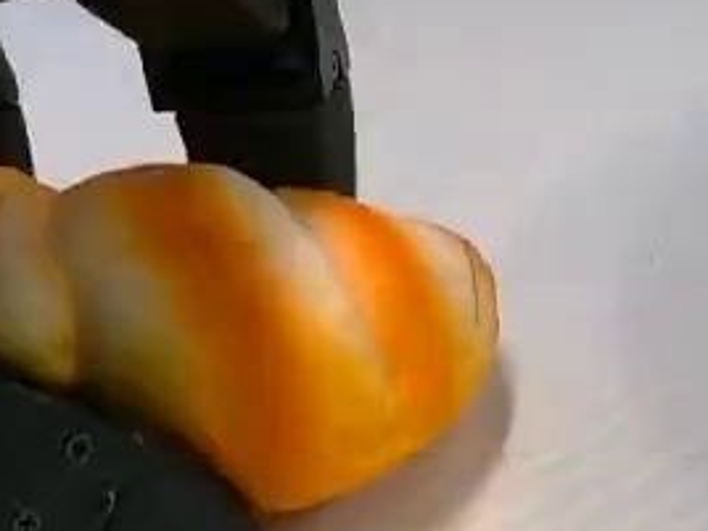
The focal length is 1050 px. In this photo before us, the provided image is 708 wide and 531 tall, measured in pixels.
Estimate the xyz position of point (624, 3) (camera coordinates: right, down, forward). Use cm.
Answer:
(7.4, -7.4, 30.2)

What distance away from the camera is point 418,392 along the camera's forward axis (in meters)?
0.137

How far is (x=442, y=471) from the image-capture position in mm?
152

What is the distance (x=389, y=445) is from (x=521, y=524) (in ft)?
0.071

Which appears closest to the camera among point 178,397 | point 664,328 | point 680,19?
point 178,397

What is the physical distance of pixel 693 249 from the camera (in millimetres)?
193

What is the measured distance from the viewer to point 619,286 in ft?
0.610

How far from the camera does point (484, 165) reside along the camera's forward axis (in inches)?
9.15

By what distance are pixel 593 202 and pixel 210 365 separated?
0.378ft

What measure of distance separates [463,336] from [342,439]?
0.085 ft

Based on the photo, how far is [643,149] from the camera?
8.97 inches

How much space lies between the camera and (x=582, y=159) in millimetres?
227

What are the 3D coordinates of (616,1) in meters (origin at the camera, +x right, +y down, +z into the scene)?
(0.073, -0.075, 0.305)

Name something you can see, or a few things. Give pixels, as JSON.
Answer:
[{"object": "bread", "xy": [220, 318]}]

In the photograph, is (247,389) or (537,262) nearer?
(247,389)

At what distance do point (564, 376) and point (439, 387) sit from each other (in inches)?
1.32

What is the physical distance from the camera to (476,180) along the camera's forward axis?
0.227 meters
